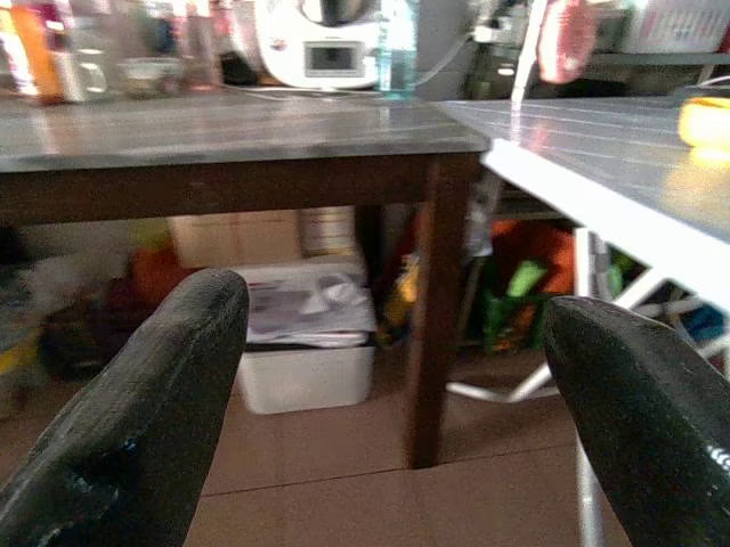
<question>how far point [598, 414] from point [366, 364]
[A] 990 mm
[B] 481 mm</question>
<answer>A</answer>
<question>what is distance of point [526, 383] to the camera
[A] 257 mm
[B] 1719 mm
[C] 484 mm
[D] 912 mm</question>
<answer>D</answer>
<question>distance from point [220, 317] to point [526, 383]?
[A] 1901 mm
[B] 922 mm</question>
<answer>B</answer>
<question>What's the depth of point [366, 364] in this frame?
[A] 3794 mm
[B] 553 mm
[C] 1051 mm
[D] 1997 mm</question>
<answer>C</answer>
<question>Who's farther from the camera here, point [711, 56] or point [139, 333]?
[A] point [139, 333]
[B] point [711, 56]</question>
<answer>B</answer>
<question>Which has the lower depth value, point [672, 22] or point [220, 317]?
[A] point [220, 317]
[B] point [672, 22]</question>
<answer>A</answer>
<question>Let me know the depth of point [598, 414].
[A] 43 mm
[B] 80 mm</question>
<answer>B</answer>
